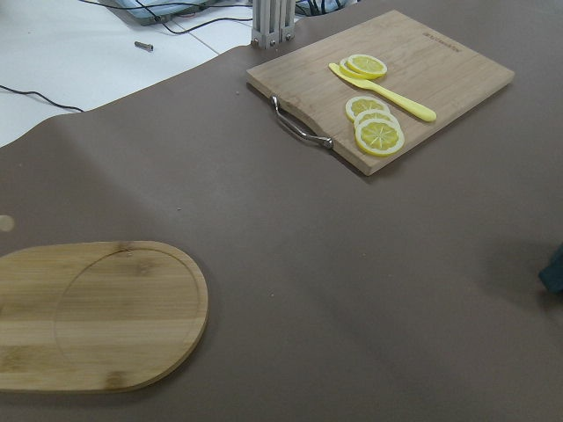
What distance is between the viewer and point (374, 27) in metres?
0.672

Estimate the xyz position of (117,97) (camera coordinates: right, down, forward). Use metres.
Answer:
(-0.286, -0.202, 0.711)

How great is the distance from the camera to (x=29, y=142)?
1.594ft

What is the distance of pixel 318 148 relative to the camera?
50.6 centimetres

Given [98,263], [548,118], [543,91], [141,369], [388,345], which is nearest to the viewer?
[141,369]

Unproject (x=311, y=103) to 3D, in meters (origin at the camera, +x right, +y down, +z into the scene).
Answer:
(0.039, -0.144, 0.535)

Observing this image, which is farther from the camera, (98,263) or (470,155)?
(470,155)

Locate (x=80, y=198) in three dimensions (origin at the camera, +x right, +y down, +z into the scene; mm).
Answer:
(-216, -16, 438)

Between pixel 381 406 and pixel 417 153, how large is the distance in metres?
0.308

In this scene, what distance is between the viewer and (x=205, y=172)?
471 mm

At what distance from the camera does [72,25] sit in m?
0.860

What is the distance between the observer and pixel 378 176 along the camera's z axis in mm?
481

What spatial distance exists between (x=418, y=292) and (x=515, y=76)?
1.459 feet

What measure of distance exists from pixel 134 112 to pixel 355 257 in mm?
340

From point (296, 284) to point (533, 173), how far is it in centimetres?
33.5

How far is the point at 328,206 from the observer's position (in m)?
0.449

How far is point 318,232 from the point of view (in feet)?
1.398

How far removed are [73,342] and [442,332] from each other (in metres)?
0.314

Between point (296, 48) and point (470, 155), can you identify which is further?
point (296, 48)

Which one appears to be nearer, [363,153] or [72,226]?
[72,226]

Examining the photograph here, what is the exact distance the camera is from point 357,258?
16.08 inches

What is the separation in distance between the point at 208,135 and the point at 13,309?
0.278 meters

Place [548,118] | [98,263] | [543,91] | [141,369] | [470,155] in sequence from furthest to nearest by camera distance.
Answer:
[543,91] → [548,118] → [470,155] → [98,263] → [141,369]
